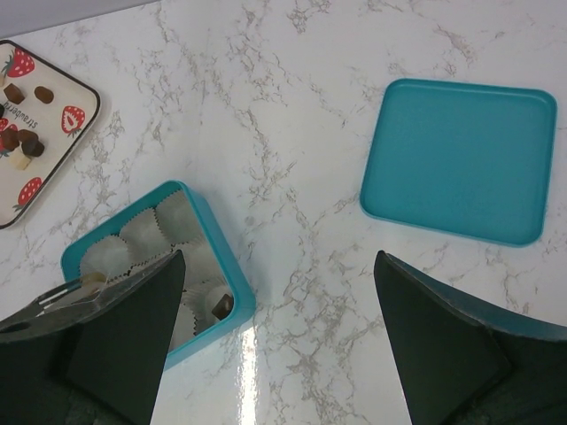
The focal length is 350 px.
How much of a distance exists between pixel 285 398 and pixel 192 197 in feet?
0.813

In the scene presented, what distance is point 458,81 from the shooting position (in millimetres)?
423

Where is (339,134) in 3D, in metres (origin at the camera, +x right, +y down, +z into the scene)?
(0.074, -0.101, 0.442)

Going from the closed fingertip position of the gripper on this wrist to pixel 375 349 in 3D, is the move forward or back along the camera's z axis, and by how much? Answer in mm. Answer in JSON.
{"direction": "forward", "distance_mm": 209}

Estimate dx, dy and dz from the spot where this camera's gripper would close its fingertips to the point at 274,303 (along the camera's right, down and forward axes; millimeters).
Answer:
(-7, 83, 250)

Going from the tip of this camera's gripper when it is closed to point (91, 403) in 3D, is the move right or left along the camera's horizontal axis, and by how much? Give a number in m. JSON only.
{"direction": "left", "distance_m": 0.041}

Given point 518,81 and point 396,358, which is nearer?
point 396,358

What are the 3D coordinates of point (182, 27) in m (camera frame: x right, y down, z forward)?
(-0.168, -0.313, 0.576)

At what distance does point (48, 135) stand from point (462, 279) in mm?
648

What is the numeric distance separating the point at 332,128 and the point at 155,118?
10.81 inches

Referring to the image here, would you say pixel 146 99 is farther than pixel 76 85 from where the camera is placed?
No

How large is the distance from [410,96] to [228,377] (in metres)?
0.400

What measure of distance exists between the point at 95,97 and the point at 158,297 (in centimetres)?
55.3

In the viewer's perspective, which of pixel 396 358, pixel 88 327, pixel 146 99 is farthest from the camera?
pixel 146 99

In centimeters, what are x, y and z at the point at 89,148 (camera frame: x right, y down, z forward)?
(-30.6, -10.3, 54.4)

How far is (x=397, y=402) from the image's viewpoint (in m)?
0.339

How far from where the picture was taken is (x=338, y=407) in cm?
35.1

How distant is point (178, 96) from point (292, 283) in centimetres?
33.8

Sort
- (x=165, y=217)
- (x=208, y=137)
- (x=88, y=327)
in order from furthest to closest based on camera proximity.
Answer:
(x=208, y=137)
(x=165, y=217)
(x=88, y=327)

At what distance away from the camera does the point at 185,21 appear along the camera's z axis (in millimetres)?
577

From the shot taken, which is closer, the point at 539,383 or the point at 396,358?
the point at 539,383

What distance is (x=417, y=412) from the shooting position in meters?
0.103

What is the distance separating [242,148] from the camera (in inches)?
18.61

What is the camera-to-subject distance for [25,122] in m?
0.595

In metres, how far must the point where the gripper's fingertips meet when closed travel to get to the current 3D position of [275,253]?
0.268

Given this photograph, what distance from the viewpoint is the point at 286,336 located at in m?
0.384

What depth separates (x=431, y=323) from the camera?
9.2 cm
